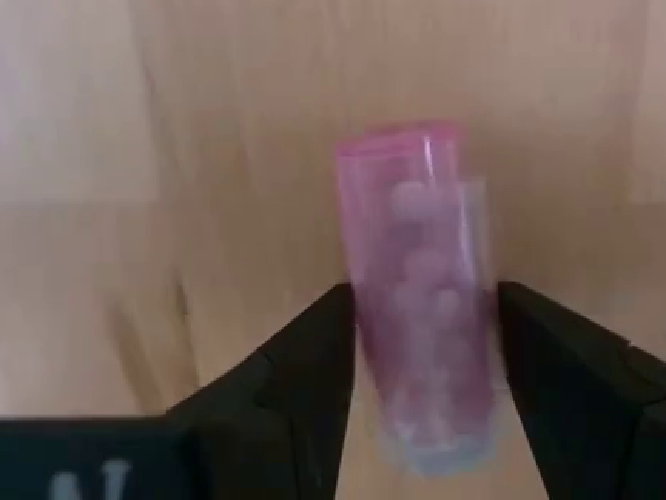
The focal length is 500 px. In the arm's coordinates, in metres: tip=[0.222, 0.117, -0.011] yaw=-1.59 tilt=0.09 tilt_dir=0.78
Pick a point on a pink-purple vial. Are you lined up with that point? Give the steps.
Pink-purple vial: pixel (412, 255)
Spot straight below the gripper: (437, 308)
Gap right in the image ≈ -0.005 m
Gap up in the image ≈ 0.016 m
Image right, in the arm's axes = (cos(yaw), sin(yaw)) = (cos(-1.59), sin(-1.59)) = (-0.019, -1.000)
Image up, in the arm's axes = (-sin(yaw), cos(yaw)) = (1.000, -0.019)
Move = gap right * image right + gap up * image up = -0.005 * (-0.019, -1.000) + 0.016 * (1.000, -0.019) = (0.016, 0.005) m
Goal = tip + move = (0.222, 0.117) + (0.016, 0.005) = (0.238, 0.122) m
Length of the move = sqrt(0.016^2 + 0.005^2) = 0.017 m
Lined up (within 0.02 m)? 0.017 < 0.02, so yes
